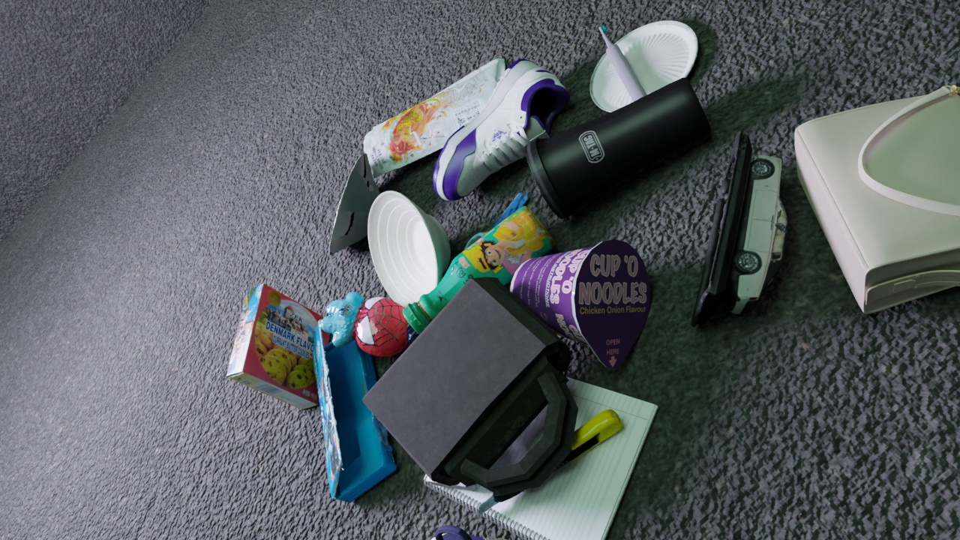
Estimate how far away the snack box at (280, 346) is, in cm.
102.0
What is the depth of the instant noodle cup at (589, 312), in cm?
77.5
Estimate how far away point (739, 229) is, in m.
0.665
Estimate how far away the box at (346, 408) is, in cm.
93.4
